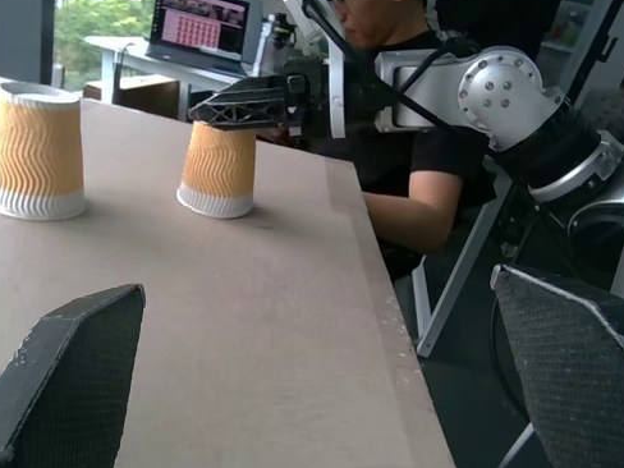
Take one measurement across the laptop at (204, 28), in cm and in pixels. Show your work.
Physical span: about 27.1 cm
Edges: (153, 17), (244, 38)
Span in pixels = sqrt((244 - 153)^2 + (38 - 17)^2) = 93 px
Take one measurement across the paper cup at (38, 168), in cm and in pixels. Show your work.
Physical span: about 9.8 cm
Edges: (31, 218), (51, 88)
Span in pixels = sqrt((51 - 31)^2 + (218 - 88)^2) = 132 px
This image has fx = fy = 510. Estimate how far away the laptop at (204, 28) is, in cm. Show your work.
Distance from the camera = focal length * physical span / span in pixels = 510 * 27.1 / 93 = 148.6 cm
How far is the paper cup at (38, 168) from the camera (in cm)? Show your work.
Distance from the camera = focal length * physical span / span in pixels = 510 * 9.8 / 132 = 37.9 cm
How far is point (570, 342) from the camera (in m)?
0.077
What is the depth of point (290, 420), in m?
0.250
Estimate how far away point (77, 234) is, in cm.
36.2
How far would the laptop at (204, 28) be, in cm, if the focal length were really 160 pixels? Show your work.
Distance from the camera = focal length * physical span / span in pixels = 160 * 27.1 / 93 = 46.6 cm
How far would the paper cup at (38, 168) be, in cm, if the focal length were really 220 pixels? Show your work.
Distance from the camera = focal length * physical span / span in pixels = 220 * 9.8 / 132 = 16.3 cm
